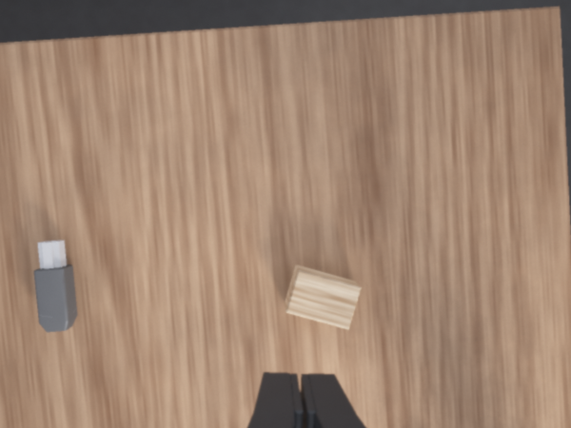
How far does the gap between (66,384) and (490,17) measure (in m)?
0.34

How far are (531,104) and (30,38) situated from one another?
2.936 ft

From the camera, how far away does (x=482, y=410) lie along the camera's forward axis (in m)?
0.27

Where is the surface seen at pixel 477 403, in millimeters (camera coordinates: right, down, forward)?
(120, 119, 265)

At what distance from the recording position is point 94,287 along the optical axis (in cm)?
24.8

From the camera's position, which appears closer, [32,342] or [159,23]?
[32,342]

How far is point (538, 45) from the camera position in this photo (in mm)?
256

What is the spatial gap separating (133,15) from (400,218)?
779mm

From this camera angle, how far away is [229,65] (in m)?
0.25

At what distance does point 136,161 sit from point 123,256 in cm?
5.7

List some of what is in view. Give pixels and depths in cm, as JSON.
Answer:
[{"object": "plug", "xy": [54, 288], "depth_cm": 23.3}, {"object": "block", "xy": [322, 297], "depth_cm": 23.7}]

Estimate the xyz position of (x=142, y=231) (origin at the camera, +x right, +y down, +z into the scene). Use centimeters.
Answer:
(-8.5, 1.0, 24.8)

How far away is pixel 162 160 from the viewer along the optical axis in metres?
0.25

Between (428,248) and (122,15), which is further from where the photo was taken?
(122,15)

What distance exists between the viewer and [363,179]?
254 millimetres

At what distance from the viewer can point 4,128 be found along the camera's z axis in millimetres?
240

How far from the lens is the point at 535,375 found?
10.49 inches
